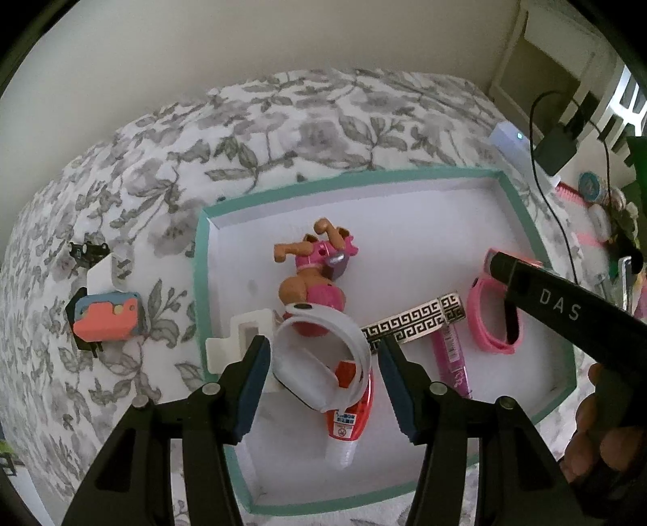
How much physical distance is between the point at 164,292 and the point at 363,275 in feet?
0.556

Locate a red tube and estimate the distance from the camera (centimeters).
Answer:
[343, 429], 13.3 centimeters

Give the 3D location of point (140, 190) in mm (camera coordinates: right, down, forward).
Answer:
(-215, -104, 223)

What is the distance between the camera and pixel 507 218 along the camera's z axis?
0.657ft

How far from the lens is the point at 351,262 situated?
18.8cm

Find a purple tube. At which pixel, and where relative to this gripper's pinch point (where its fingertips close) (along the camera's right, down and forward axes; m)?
(451, 359), offset (0.091, 0.022, 0.021)

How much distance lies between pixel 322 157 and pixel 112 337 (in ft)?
0.840

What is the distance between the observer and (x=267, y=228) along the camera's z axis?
198mm

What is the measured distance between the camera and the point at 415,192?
0.683ft

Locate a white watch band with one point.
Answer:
(319, 356)

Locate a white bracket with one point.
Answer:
(101, 275)

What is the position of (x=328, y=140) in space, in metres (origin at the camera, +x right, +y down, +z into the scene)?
(0.006, -0.144, 0.232)

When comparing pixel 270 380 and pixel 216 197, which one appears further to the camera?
pixel 216 197

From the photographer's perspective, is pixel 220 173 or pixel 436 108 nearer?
pixel 220 173

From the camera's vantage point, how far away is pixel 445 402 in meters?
0.067

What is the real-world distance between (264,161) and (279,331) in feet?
0.579

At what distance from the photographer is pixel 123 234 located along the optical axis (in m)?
0.207

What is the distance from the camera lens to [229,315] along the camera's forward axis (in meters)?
0.177

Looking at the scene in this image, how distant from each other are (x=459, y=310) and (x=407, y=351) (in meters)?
0.048

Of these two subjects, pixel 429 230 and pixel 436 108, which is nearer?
pixel 429 230

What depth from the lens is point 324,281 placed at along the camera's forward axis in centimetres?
15.2

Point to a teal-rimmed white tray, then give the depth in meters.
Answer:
[200, 259], 0.167 meters

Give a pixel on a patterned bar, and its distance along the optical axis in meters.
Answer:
(408, 326), 0.149 meters
